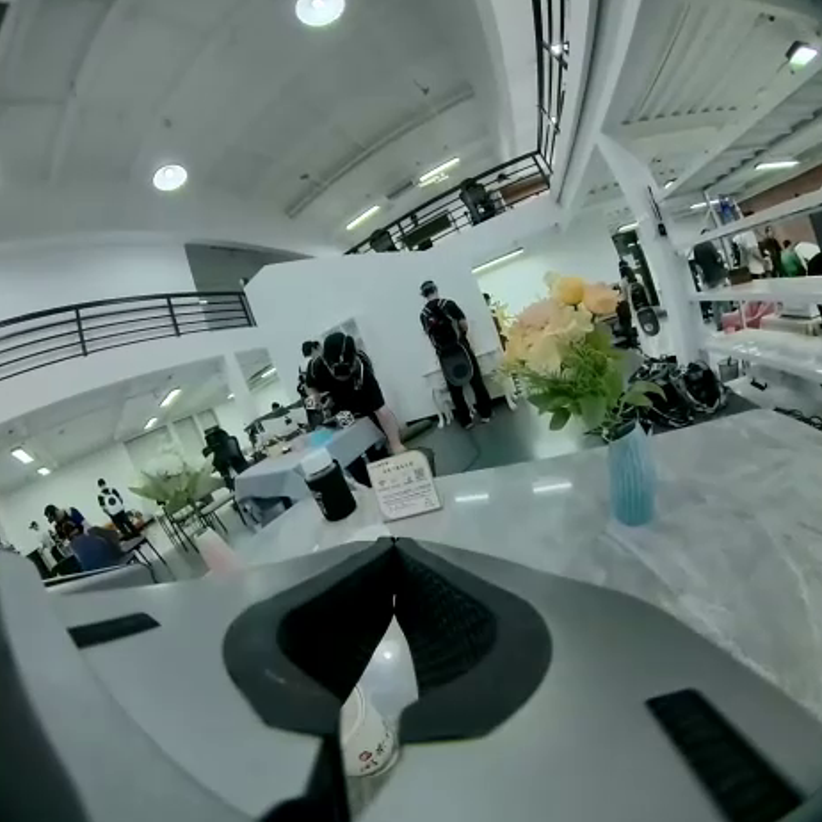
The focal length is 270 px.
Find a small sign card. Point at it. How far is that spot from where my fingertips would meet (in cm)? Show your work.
Where the fingertips would meet: at (380, 536), depth: about 10.7 cm
Small sign card: at (402, 479), depth: about 49.2 cm
Forward = object depth - fingertip depth = 49.2 - 10.7 = 38.5 cm
Right of the fingertips: about 1.9 cm
Down from the fingertips: about 7.6 cm
Total distance = sqrt(forward^2 + right^2 + down^2) = sqrt(38.5^2 + 1.9^2 + 7.6^2) = 39.3 cm
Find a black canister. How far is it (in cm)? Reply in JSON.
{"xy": [324, 477], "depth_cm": 56.3}
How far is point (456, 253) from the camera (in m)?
3.14
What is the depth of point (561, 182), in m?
2.78
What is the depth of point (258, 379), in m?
4.81
